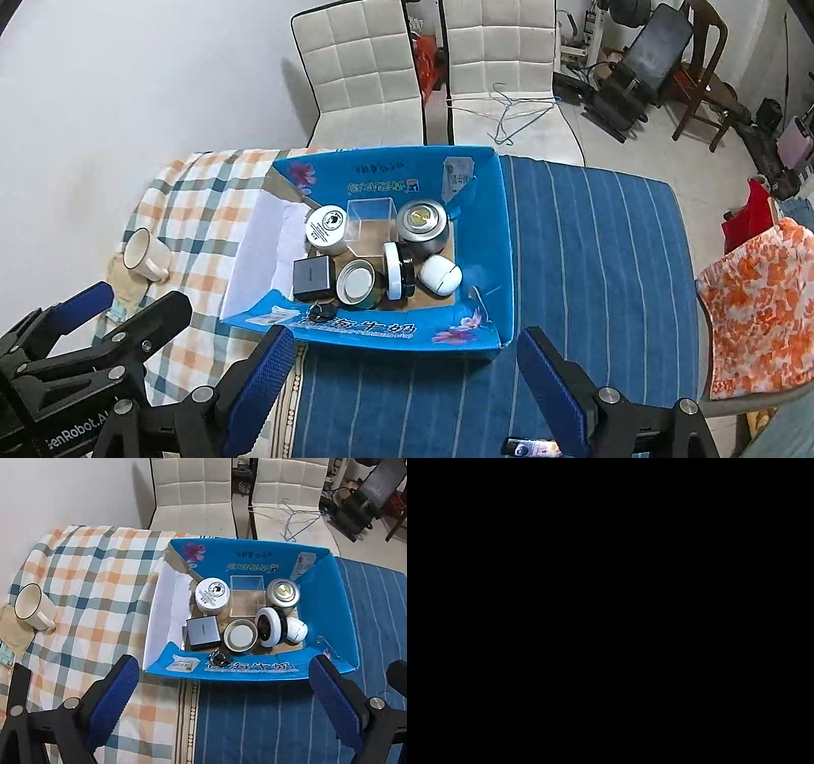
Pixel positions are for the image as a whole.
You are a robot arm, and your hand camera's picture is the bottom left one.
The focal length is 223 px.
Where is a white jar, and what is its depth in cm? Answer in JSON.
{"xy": [212, 593], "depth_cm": 43.1}
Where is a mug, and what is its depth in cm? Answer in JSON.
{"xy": [33, 605], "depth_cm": 38.3}
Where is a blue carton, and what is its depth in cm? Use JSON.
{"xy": [333, 600], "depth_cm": 38.1}
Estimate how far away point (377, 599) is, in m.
0.49
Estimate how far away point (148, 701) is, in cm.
36.0
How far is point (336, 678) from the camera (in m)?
0.09
